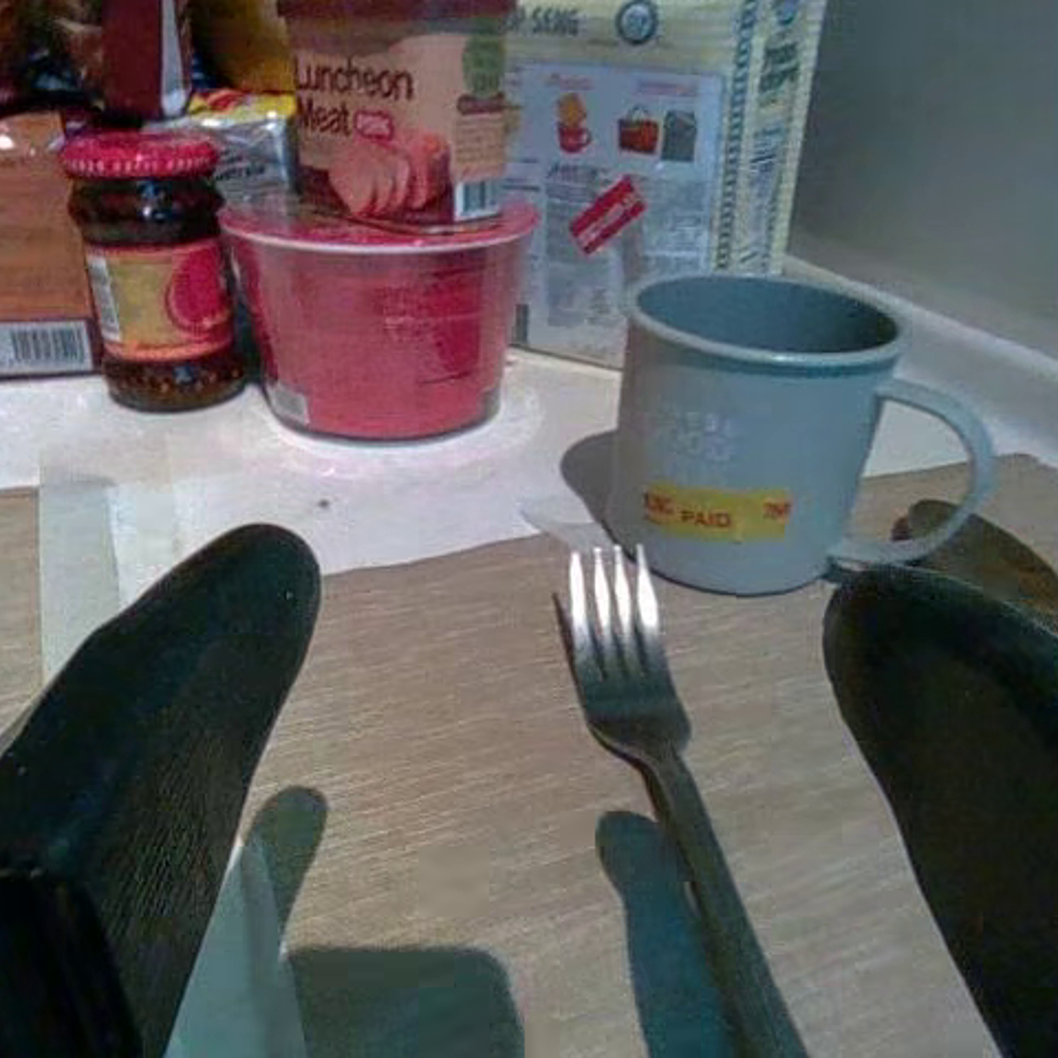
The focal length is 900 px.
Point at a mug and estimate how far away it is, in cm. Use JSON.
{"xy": [757, 380], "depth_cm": 23.6}
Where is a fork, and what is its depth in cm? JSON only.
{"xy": [633, 710], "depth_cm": 22.6}
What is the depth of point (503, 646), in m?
0.249
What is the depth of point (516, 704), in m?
0.229
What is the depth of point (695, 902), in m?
0.180
